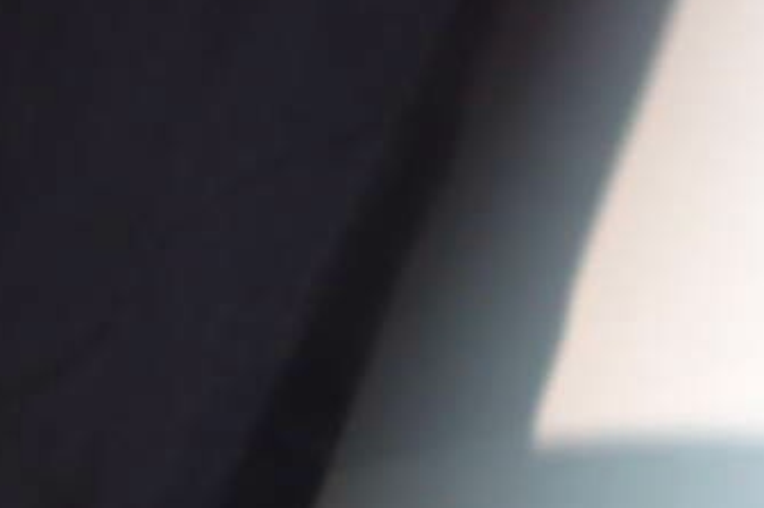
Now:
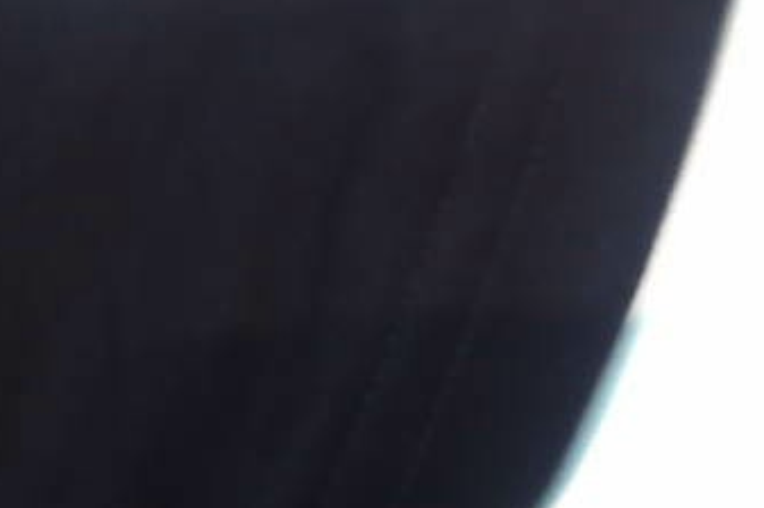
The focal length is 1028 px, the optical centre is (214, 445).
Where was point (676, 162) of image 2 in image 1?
out of view
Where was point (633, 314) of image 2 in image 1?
out of view
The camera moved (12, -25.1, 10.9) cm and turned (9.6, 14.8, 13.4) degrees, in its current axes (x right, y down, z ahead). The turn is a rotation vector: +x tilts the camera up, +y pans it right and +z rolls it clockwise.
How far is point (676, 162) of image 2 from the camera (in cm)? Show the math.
In image 1: out of view, so can't triangulate
Depth by eye: about 10.8 cm
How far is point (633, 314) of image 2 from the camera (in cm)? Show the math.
In image 1: out of view, so can't triangulate
Depth by eye: about 10.7 cm
